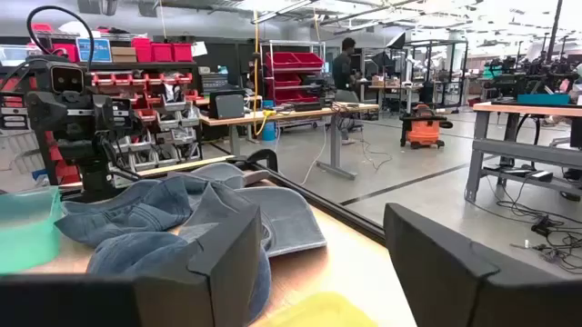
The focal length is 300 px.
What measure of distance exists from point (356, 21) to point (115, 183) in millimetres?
5996

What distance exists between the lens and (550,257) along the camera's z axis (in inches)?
68.40

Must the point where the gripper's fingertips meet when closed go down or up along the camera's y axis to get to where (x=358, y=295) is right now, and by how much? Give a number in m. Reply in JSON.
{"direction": "down", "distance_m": 0.133}

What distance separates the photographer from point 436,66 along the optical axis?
5414 millimetres

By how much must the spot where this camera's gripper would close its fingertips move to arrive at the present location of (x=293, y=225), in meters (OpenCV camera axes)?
(-0.009, 0.080, 0.371)

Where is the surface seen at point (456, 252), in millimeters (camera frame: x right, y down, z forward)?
(38, 20, 67)

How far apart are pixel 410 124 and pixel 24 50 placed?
421.5cm

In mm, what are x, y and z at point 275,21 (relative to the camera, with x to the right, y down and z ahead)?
(-328, -2751, 5569)

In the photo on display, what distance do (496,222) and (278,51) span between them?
4.50 metres

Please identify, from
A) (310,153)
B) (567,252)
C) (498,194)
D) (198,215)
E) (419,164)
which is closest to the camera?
(198,215)

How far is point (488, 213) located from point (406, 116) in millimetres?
2169

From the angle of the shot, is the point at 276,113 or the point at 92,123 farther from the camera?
the point at 276,113

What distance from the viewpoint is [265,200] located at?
0.50 meters

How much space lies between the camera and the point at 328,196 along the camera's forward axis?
107.73 inches

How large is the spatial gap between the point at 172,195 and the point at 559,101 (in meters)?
2.57

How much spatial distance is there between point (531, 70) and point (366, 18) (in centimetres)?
394.8

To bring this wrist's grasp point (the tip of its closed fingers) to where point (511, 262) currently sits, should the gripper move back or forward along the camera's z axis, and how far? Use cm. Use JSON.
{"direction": "back", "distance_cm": 4.7}

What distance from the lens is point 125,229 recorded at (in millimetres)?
480

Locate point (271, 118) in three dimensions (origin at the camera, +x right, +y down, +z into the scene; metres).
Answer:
(-0.179, -0.404, 2.526)

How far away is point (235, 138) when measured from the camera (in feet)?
9.03

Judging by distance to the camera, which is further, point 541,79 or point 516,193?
point 516,193

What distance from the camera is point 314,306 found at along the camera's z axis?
242 millimetres

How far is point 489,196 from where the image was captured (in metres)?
2.55

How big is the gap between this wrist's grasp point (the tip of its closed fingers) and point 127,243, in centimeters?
32.8

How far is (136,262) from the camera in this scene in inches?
13.00

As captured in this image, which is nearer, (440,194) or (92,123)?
(92,123)

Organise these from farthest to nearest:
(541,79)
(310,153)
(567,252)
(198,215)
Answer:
(310,153), (541,79), (567,252), (198,215)
